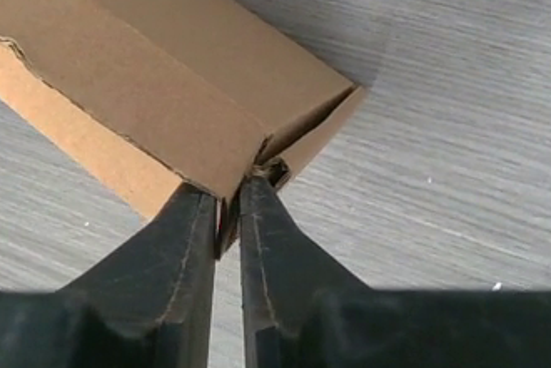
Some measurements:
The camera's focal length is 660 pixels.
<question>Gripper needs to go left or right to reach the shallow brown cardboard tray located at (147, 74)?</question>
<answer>Left.</answer>
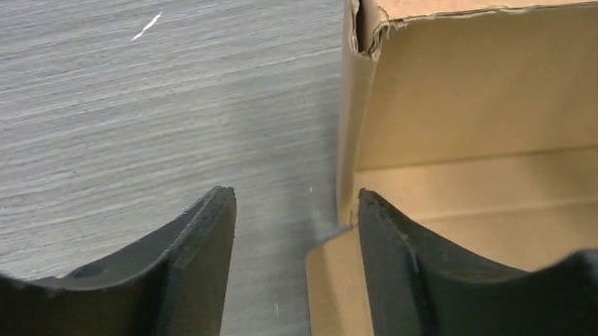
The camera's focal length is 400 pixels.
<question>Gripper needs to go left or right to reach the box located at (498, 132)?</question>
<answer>Right.</answer>
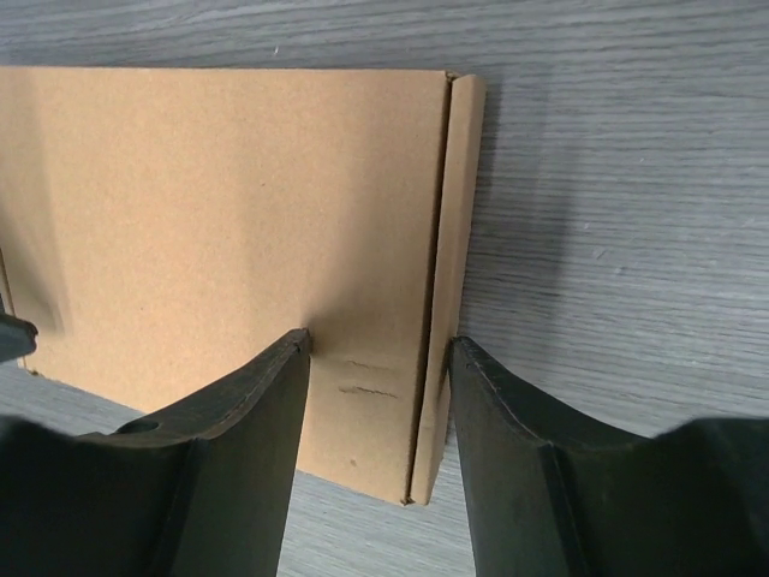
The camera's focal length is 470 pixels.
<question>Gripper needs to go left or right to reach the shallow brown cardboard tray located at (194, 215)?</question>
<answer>Left.</answer>
